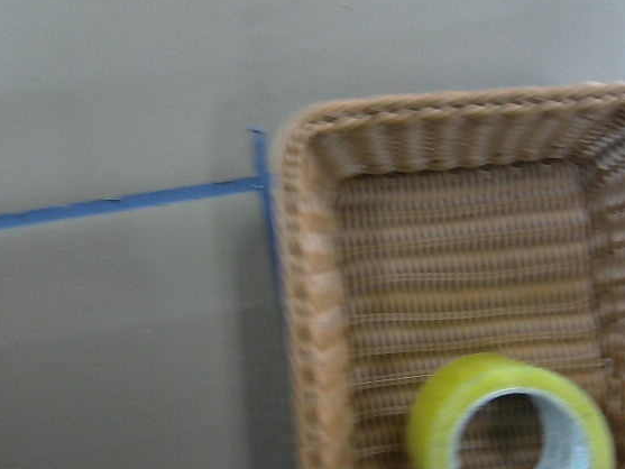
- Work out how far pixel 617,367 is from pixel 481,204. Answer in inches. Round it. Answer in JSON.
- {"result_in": 6}
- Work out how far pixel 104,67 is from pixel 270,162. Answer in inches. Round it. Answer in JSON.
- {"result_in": 5}
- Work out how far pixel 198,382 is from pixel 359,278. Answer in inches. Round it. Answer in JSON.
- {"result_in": 5}
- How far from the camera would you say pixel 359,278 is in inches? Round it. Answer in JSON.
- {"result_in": 14}
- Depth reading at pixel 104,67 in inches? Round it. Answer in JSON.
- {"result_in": 14}
